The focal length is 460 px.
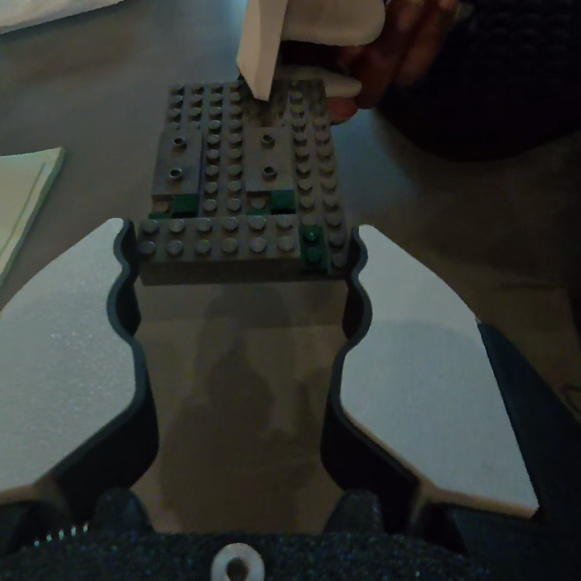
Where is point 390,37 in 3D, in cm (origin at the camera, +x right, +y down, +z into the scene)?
(4.6, -12.2, 21.4)

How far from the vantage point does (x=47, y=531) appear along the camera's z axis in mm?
63

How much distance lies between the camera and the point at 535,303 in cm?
22.2

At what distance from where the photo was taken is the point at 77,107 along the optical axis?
0.37 meters

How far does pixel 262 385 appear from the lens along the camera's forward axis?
8.82 inches

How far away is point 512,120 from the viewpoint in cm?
25.5

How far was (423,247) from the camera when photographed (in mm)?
246

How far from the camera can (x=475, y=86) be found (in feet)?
0.88

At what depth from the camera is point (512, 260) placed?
0.767ft

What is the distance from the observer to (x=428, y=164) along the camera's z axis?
273 mm

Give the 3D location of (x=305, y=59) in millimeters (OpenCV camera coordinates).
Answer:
(6, -116, 221)

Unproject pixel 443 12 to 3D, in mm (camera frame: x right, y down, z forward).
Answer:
(71, -133, 216)
